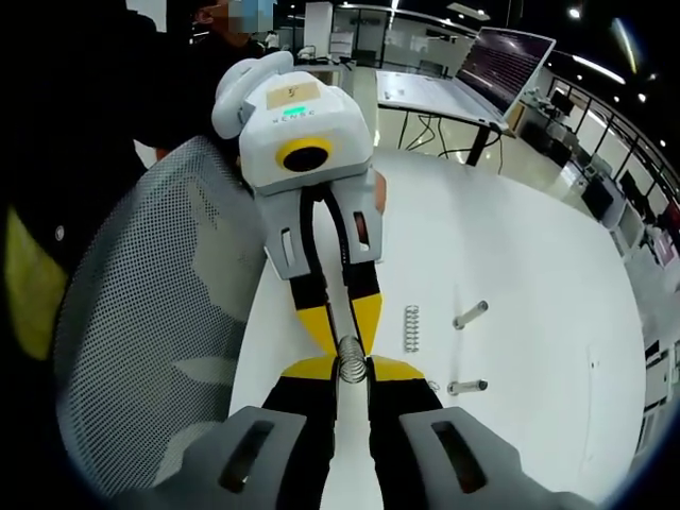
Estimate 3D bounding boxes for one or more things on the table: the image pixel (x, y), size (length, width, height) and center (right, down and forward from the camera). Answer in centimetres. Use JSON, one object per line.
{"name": "metal cylindrical pin", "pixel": [455, 388], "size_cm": [1.7, 1.1, 5.8], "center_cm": [12.1, 13.1, 16.7]}
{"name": "metal cylindrical pin", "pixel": [460, 321], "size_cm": [1.5, 1.1, 5.8], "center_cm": [14.1, 6.8, 21.2]}

